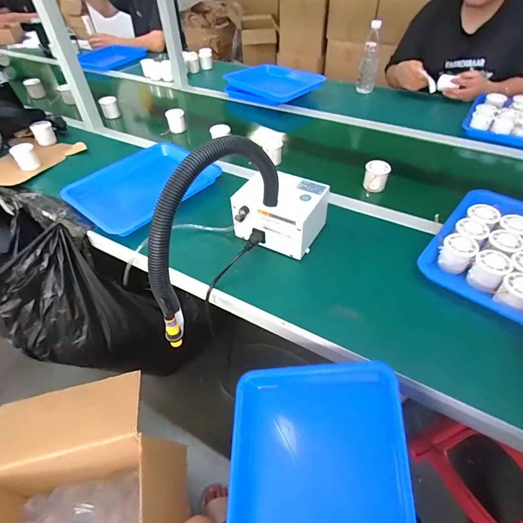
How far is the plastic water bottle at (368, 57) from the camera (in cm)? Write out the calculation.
Edges: (377, 18), (363, 94)
Real size ≈ 29.2 cm
Size in the image = √((377 − 363)² + (94 − 18)²) = 77 px
Focal length ≈ 330 px
Distance from the camera = focal length × real size ÷ size in the image = 330 × 29.2 ÷ 77 = 125.1 cm
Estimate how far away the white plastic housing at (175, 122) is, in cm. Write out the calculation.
Edges: (175, 108), (175, 134)
Real size ≈ 8.4 cm
Size in the image = 134 − 108 = 26 px
Distance from the camera = focal length × real size ÷ size in the image = 330 × 8.4 ÷ 26 = 106.6 cm
